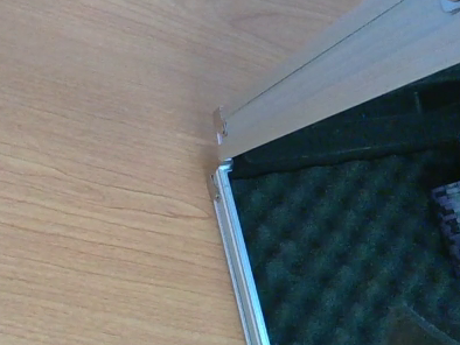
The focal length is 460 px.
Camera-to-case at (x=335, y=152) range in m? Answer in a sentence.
Its depth is about 0.305 m.
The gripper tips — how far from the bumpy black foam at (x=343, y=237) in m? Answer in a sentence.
I'd put it at 0.252 m.
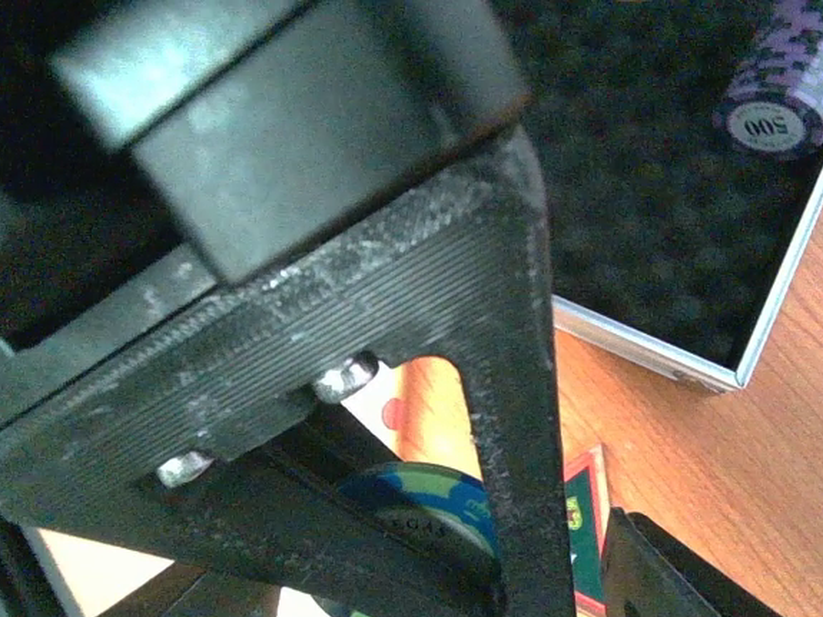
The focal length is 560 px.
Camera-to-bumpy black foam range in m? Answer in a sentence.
Its depth is about 0.222 m.
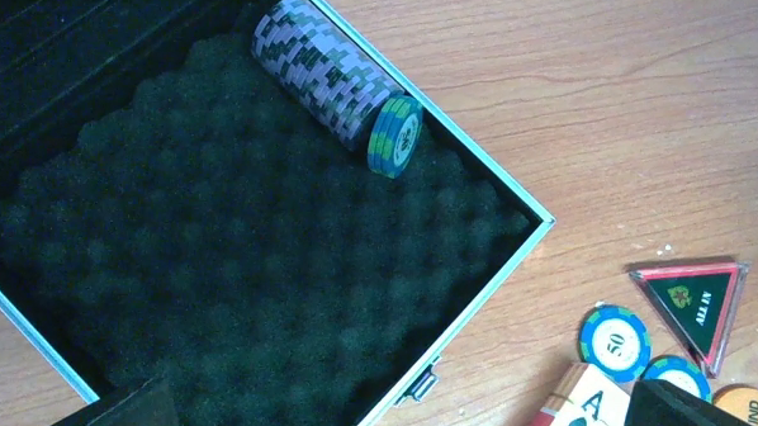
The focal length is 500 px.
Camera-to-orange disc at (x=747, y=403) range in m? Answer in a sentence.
Its depth is about 0.263 m.
